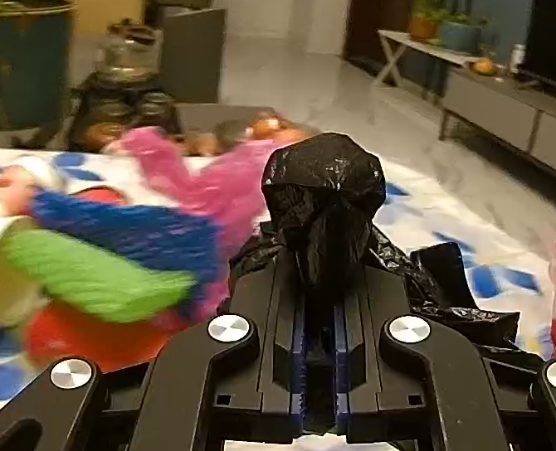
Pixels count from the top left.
- distance from camera to the planter seen at (16, 61): 20 inches
- est. distance the crumpled black plastic bag seen at (324, 194) to the spot at pixel (445, 133): 99 inches
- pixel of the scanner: not in the image
- the pink bag distance from lens: 12 inches
